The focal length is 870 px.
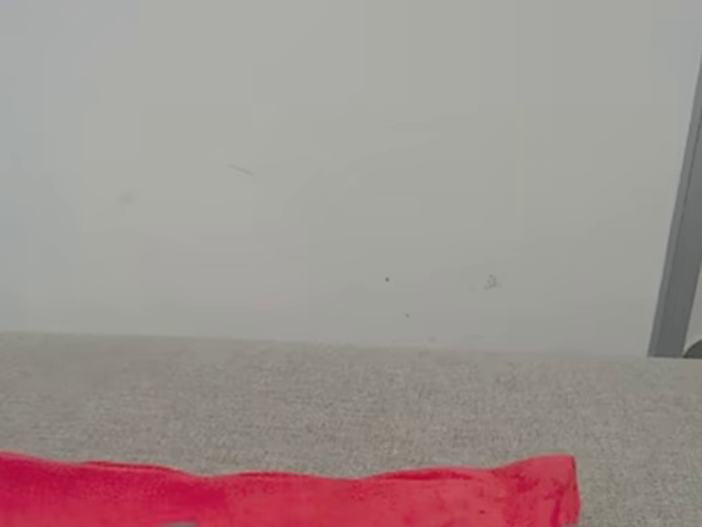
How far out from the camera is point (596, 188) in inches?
20.33

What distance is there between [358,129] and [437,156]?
48 mm

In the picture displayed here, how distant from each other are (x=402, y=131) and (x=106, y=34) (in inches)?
6.91

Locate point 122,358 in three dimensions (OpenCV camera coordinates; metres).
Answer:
(-0.091, 0.038, 0.349)

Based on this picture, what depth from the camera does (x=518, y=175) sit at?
520 mm

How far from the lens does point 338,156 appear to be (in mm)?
531

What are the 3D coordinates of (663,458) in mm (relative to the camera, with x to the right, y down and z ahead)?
(100, 63, 273)

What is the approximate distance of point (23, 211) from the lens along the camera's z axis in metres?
0.571

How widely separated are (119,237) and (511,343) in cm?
26.1

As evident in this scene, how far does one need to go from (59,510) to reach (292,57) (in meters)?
0.332

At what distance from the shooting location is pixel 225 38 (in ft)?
1.680

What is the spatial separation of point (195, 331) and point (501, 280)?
20.5 centimetres

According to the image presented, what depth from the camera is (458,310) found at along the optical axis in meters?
0.560

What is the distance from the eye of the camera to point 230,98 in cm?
52.5

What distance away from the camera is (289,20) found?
1.652ft

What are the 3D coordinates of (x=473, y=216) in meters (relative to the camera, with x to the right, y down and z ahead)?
(0.073, -0.026, 0.534)

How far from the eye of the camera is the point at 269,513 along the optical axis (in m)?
0.233

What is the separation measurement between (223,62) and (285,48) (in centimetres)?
3.7
